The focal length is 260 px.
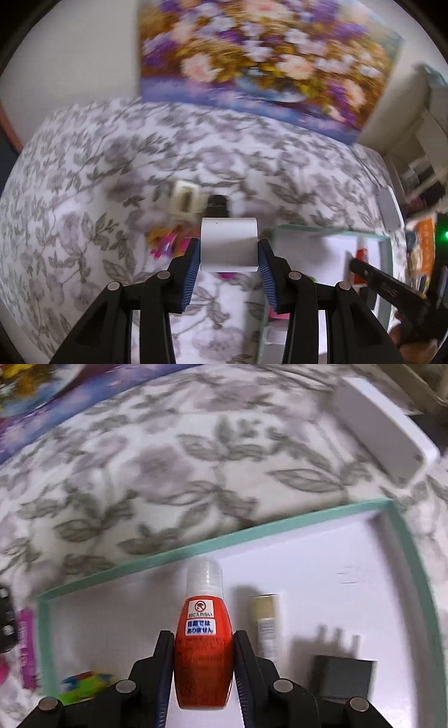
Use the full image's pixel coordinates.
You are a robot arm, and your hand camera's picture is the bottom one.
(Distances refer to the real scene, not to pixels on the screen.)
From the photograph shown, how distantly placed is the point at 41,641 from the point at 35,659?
0.049 meters

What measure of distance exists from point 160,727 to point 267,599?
104 mm

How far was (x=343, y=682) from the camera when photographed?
0.123 meters

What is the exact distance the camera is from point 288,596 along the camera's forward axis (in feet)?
0.562

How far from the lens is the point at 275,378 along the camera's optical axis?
25.7 cm

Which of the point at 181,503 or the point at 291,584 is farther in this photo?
the point at 181,503

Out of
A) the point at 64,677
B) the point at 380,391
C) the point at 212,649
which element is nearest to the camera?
the point at 212,649

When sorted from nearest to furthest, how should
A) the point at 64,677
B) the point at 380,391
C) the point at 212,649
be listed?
the point at 212,649 < the point at 64,677 < the point at 380,391

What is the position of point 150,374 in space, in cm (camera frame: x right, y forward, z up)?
(-9.1, 27.9, 23.4)

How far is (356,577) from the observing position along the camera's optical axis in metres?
0.169

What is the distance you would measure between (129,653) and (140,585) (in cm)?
5.3

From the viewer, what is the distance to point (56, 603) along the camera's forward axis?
7.14 inches

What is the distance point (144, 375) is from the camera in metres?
0.278

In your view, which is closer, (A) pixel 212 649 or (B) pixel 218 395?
(A) pixel 212 649

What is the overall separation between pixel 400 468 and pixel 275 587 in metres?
0.155

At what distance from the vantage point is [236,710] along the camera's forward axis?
0.147 m

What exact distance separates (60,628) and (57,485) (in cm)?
16.2

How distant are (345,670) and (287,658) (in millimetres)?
43

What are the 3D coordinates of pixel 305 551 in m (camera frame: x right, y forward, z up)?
(0.059, 0.181, -0.003)

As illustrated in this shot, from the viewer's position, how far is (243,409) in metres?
0.240

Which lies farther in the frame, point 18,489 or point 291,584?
point 18,489

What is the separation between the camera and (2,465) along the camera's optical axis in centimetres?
29.3

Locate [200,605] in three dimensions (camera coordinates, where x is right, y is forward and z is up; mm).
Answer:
(-11, 113, -27)
